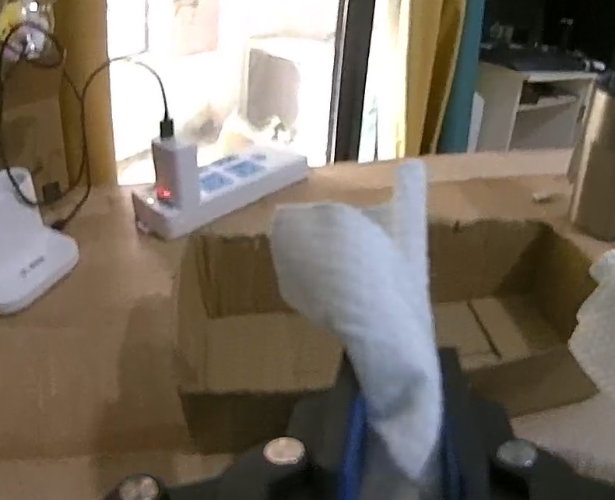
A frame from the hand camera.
Q: Along the camera's viewing axis, how much farther is the point at column 458, row 191 than the point at column 232, row 399, in inches? Number only.
A: 12.1
Q: Compare the depth of the point at column 466, row 427 and the point at column 244, row 448. Which is farther?
A: point at column 244, row 448
Q: How far back from the lens is the point at column 384, row 483, in inches? Number only.
A: 3.7
Q: How far is the point at column 145, row 322 from where the picture was taken, in inches? Number only.
A: 13.2
Q: The point at column 244, row 448 from the point at column 145, row 322, distance, in inches? Number only.
A: 5.3
Q: Is the camera more than 83 inches away from the point at column 399, row 135? Write 1 for yes and 0 for no.
A: 0
